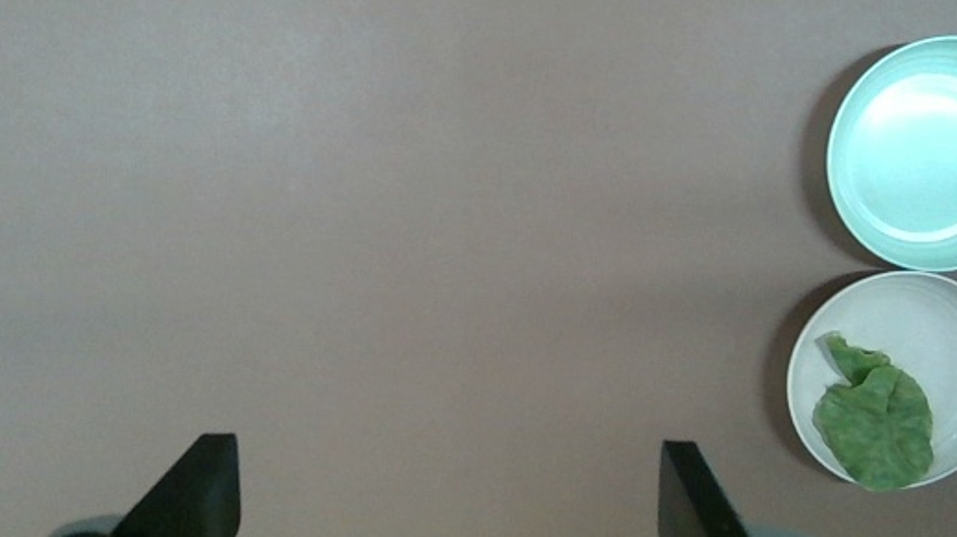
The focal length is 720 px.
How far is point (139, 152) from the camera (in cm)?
62.0
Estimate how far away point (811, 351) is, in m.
0.635
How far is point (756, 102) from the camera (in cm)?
61.6
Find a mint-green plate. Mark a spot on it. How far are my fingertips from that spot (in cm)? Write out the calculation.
Where the fingertips would meet: at (450, 475), depth ≈ 16.4 cm
Mint-green plate: at (943, 152), depth ≈ 61.5 cm
Forward = object depth − fingertip depth = 61.5 − 16.4 = 45.1 cm
Right of the fingertips ≈ 39.8 cm
Down from the fingertips ≈ -10.8 cm
Distance = √(forward² + right² + down²) = √(45.1² + 39.8² + (-10.8)²) = 61.1 cm
